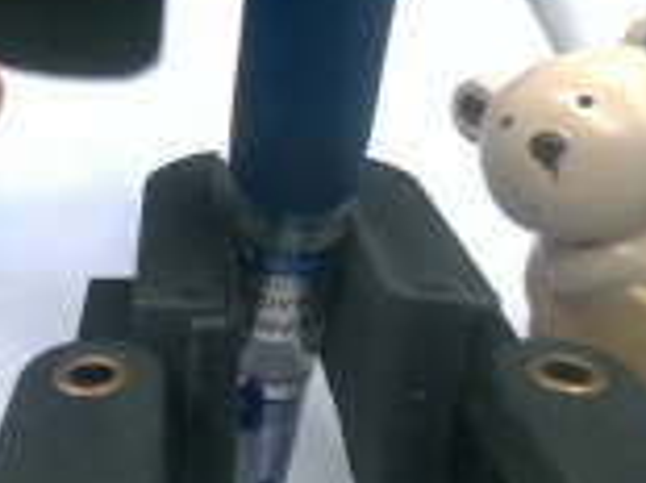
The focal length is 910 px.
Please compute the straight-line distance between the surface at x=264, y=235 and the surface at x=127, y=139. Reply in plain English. They're about 25.0 centimeters apart.
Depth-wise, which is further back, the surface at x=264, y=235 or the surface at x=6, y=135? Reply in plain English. The surface at x=6, y=135 is further away.
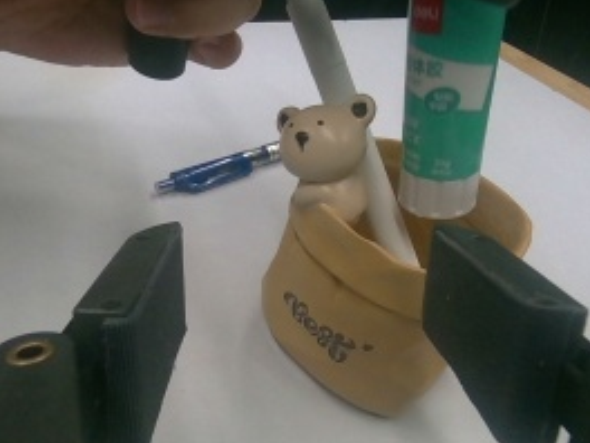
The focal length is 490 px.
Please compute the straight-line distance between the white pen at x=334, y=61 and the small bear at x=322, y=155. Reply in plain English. They're about 4.4 centimeters apart.
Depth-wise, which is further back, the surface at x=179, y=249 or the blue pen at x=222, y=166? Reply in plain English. The blue pen at x=222, y=166 is further away.
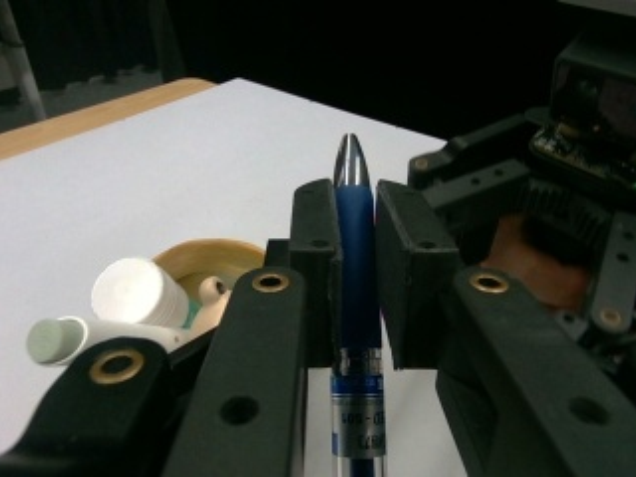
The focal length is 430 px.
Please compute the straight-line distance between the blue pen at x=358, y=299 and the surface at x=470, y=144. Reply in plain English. They're about 10.4 centimeters apart.
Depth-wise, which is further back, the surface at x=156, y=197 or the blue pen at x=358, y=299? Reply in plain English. The surface at x=156, y=197 is further away.
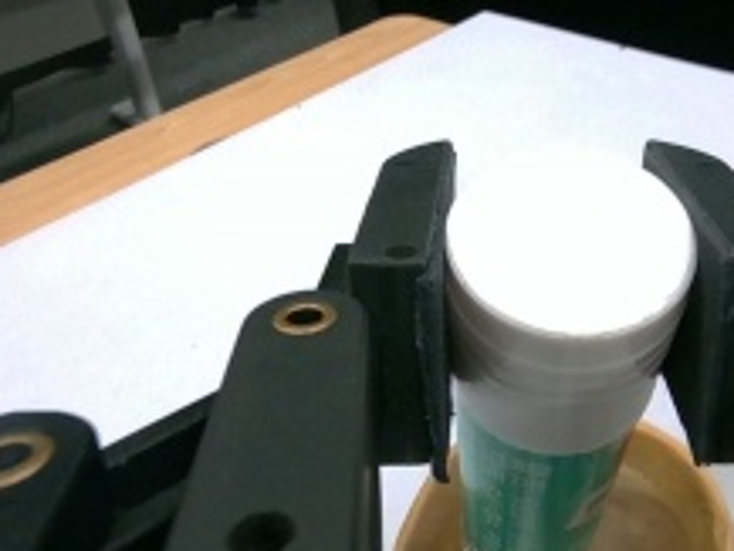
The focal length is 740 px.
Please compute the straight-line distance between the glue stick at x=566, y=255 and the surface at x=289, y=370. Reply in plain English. They're about 3.7 centimeters apart.
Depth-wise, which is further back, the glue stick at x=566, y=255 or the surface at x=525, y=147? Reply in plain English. The surface at x=525, y=147 is further away.
